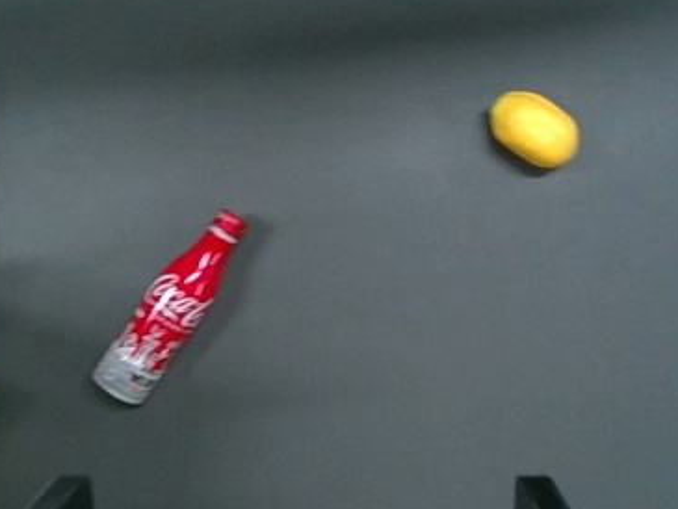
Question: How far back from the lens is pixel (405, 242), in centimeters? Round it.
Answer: It's about 67 centimeters away.

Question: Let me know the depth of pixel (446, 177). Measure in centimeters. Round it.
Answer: 67 centimeters, roughly.

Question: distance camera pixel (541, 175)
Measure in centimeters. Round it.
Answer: The camera is 67 centimeters from pixel (541, 175).

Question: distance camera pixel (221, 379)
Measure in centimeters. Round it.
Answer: Looks like 67 centimeters.

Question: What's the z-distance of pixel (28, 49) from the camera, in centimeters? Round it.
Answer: I'd estimate 67 centimeters.

